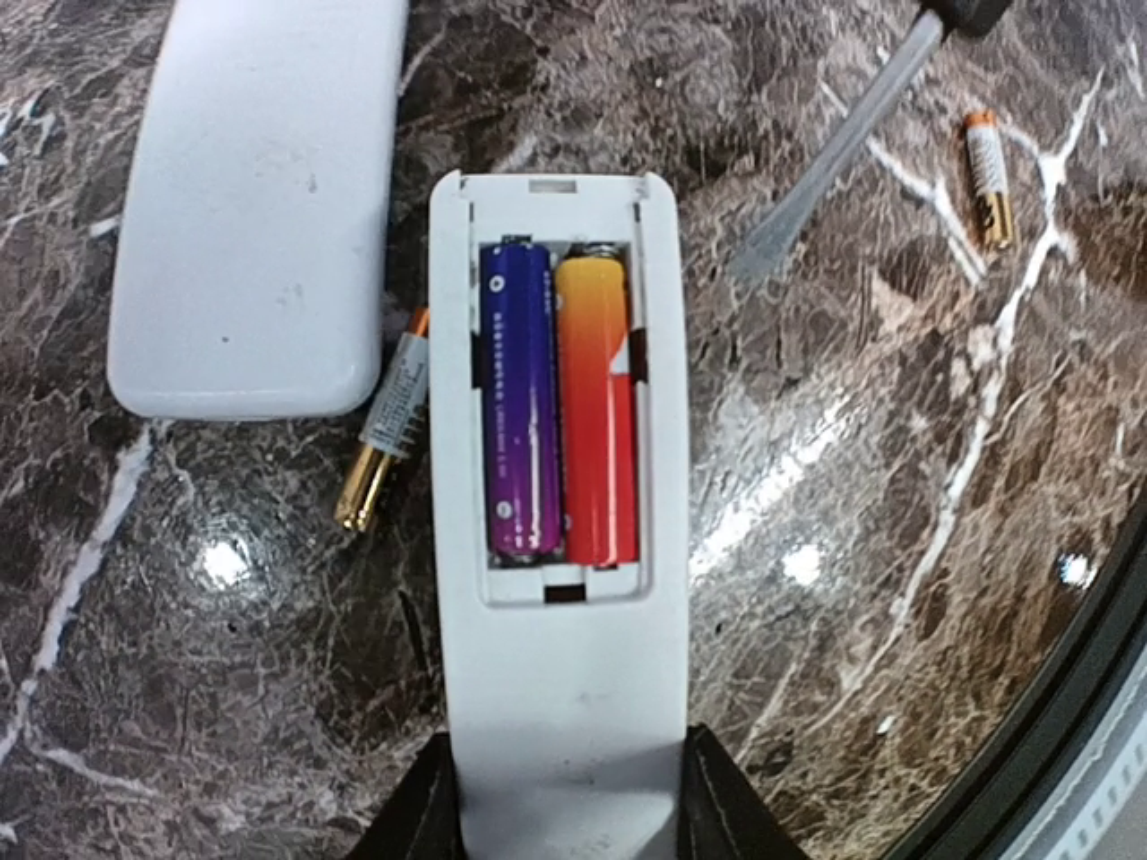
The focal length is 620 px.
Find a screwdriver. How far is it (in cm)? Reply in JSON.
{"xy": [934, 34], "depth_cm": 5.4}
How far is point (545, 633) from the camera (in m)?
0.081
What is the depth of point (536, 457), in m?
0.082
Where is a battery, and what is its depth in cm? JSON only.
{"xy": [520, 350], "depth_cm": 8.2}
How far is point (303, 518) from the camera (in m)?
0.113
